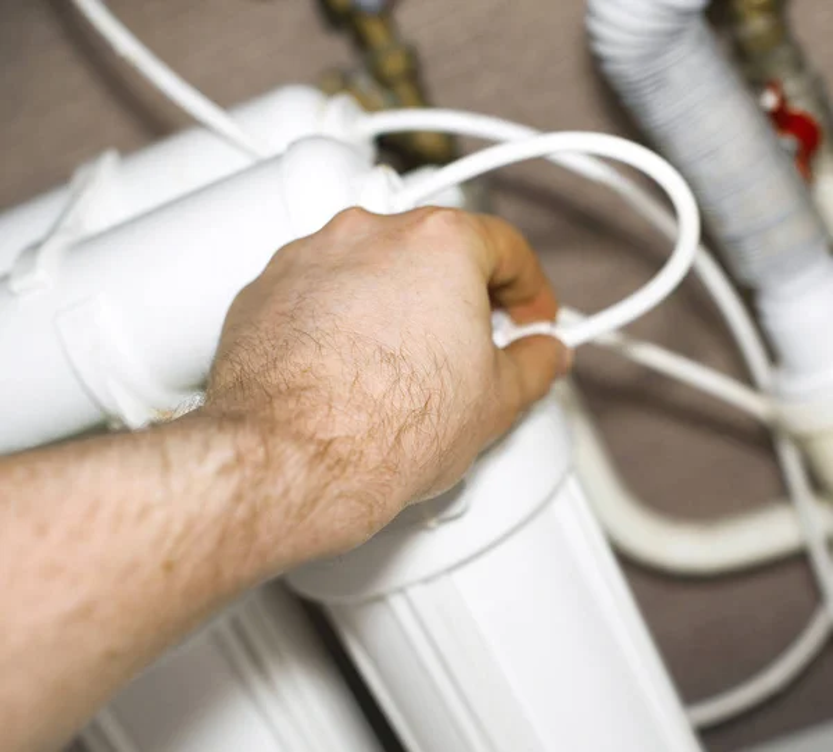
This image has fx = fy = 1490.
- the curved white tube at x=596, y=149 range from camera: 43 centimeters
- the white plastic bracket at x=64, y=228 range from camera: 47 centimeters
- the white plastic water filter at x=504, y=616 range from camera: 47 centimeters
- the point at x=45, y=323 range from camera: 45 centimeters
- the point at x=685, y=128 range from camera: 50 centimeters
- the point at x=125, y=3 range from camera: 56 centimeters
